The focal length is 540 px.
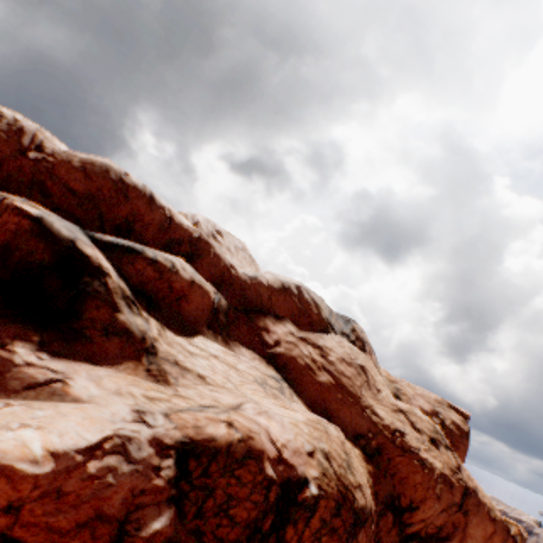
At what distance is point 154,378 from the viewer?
20824mm

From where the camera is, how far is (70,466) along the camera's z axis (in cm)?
1365

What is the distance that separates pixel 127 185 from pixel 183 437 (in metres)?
16.4

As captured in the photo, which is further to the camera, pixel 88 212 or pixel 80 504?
pixel 88 212

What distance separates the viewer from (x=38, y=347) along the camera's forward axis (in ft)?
63.7

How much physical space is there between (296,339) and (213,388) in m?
10.7

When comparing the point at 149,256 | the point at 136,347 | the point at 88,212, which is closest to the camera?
the point at 136,347

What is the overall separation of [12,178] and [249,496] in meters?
20.3

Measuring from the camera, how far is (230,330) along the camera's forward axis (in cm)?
3034

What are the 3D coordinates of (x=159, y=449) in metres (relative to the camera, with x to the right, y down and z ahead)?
(-3.50, 5.58, 16.25)

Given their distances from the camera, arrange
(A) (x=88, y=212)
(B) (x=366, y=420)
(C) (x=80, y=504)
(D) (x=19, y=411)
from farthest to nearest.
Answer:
(B) (x=366, y=420) > (A) (x=88, y=212) > (D) (x=19, y=411) > (C) (x=80, y=504)

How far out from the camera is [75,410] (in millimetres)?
16620

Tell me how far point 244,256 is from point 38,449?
30671 millimetres

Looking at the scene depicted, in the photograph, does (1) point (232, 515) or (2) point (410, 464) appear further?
(2) point (410, 464)

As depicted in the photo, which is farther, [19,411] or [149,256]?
[149,256]

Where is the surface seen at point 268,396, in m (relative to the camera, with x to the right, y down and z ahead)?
(-0.15, 5.74, 23.93)

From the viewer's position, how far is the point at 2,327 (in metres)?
19.3

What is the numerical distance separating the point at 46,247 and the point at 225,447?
11.2 metres

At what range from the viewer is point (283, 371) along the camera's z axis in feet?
98.8

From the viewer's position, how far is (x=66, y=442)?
1444cm

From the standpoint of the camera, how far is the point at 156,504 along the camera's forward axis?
15.1 meters

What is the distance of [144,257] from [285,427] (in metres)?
11.0

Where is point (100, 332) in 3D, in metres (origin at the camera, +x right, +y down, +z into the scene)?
(-6.80, 2.51, 21.42)
